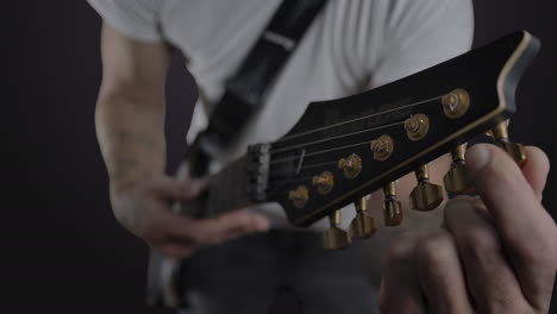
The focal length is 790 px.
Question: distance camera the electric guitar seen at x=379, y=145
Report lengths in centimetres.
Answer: Approximately 79.2 cm

